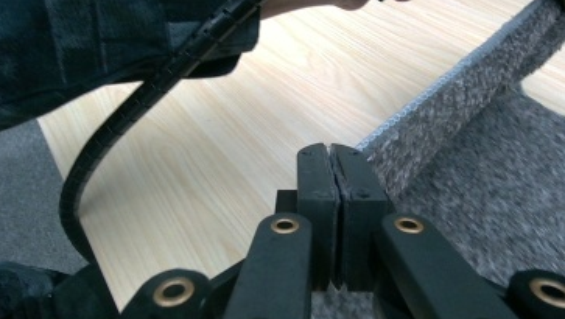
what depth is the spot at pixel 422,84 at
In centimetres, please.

32.0

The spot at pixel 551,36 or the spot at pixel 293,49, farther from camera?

spot at pixel 293,49

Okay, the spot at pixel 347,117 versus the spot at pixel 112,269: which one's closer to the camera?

spot at pixel 112,269

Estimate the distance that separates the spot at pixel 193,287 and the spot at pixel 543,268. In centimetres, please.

23.0

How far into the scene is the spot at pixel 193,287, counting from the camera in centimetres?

5.9

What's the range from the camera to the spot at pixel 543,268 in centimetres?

20.0

